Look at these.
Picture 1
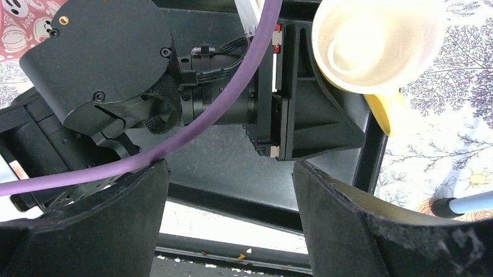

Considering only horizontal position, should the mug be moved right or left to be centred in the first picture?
Left.
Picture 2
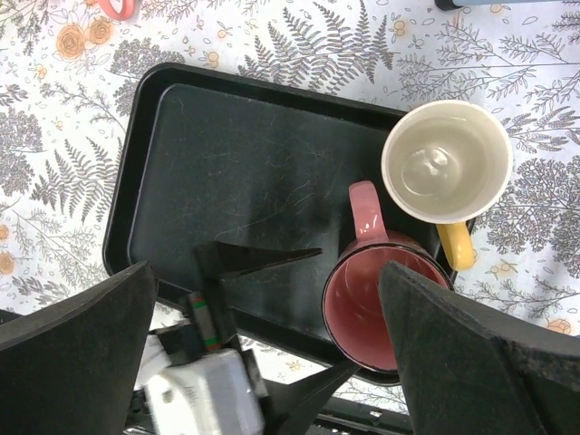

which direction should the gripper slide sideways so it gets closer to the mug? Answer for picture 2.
Right.
